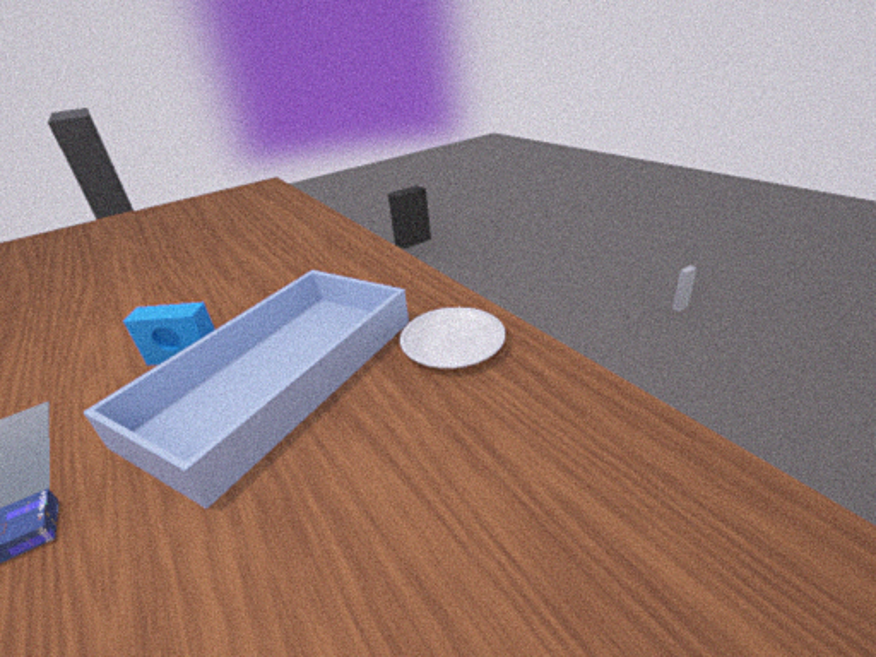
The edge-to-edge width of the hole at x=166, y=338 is 38 mm.
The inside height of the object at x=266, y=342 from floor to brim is 49 mm.
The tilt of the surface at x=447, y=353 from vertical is 89 deg.
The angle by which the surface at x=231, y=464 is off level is 90 deg.
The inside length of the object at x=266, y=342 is 350 mm.
